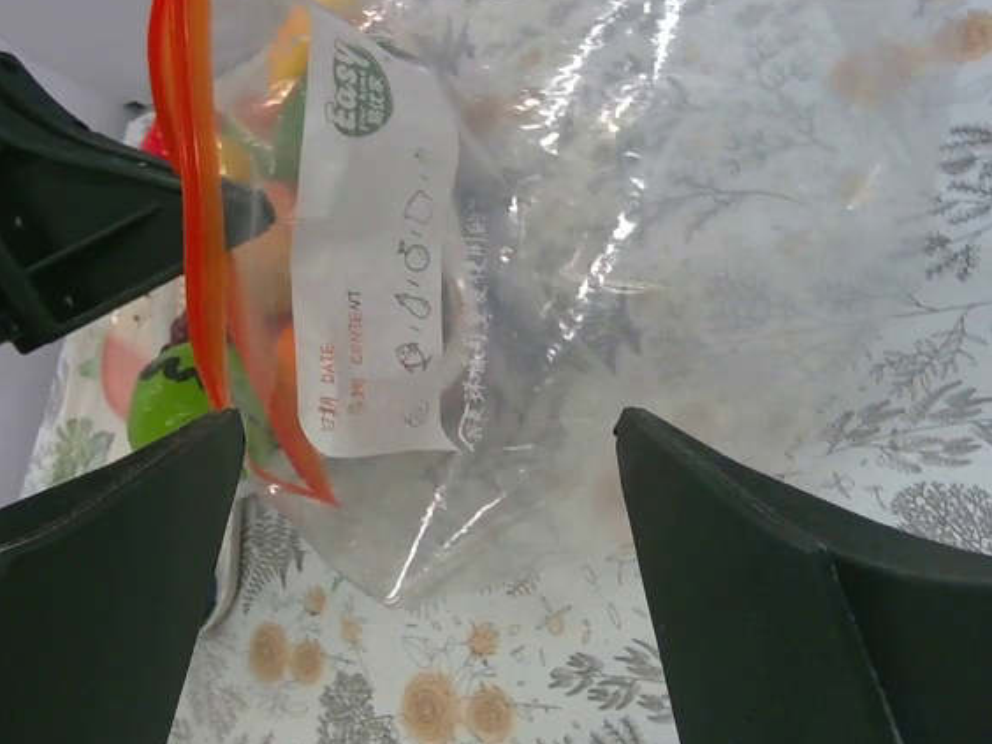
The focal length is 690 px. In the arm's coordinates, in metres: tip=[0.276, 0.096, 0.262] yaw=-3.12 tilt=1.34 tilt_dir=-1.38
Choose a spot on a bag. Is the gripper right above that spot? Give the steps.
Bag: pixel (563, 183)
Going straight down, the gripper lands at: (737, 541)
Offset right in the picture ≈ -0.072 m
Offset up in the picture ≈ 0.237 m
Picture right, in the arm's axes = (cos(yaw), sin(yaw)) = (cos(-3.12), sin(-3.12)) = (-1.000, -0.022)
Picture up, in the arm's axes = (-sin(yaw), cos(yaw)) = (0.022, -1.000)
Move = offset right × picture right + offset up × picture up = -0.072 × (-1.000, -0.022) + 0.237 × (0.022, -1.000) = (0.077, -0.235) m
Goal = tip + move = (0.276, 0.096) + (0.077, -0.235) = (0.353, -0.139) m
Length of the move = √(0.077² + (-0.235)²) = 0.247 m
Lined up (within 0.02 m)? 0.247 ≥ 0.02, so no
